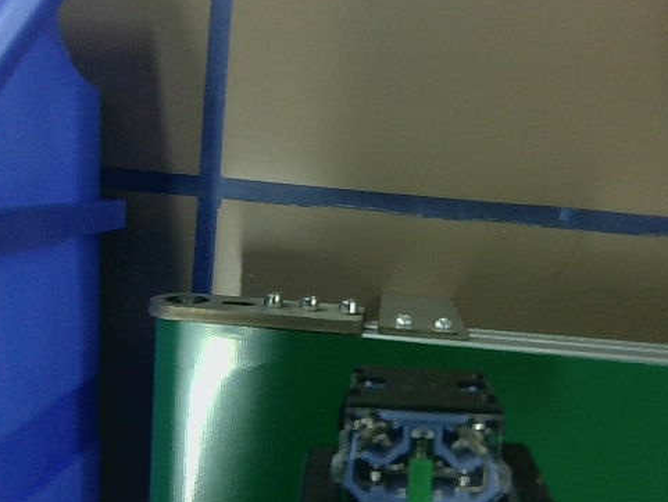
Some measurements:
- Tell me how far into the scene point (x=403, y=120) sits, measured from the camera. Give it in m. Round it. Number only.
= 0.29
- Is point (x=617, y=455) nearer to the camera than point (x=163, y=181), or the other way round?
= point (x=617, y=455)
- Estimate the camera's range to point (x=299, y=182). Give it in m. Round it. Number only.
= 0.30
